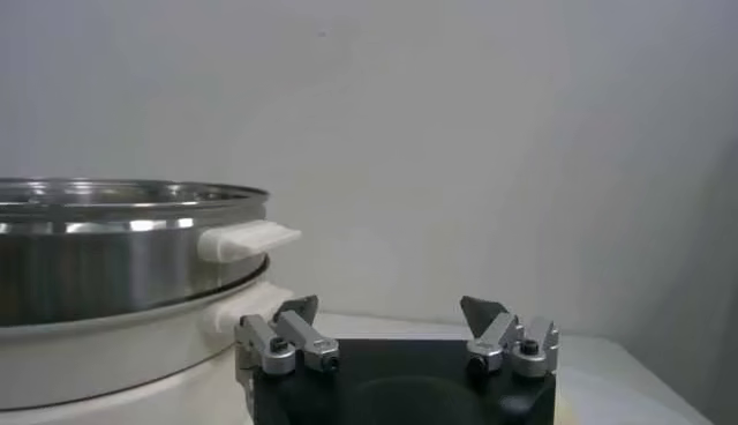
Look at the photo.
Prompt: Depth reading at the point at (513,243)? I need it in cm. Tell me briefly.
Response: From the lens, the point at (513,243) is about 61.1 cm away.

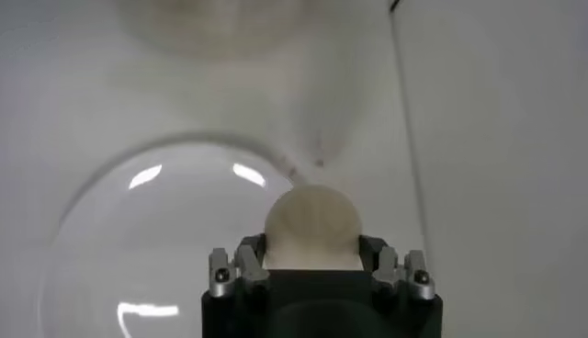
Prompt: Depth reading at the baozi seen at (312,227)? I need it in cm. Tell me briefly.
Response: From the lens, the baozi seen at (312,227) is about 22.4 cm away.

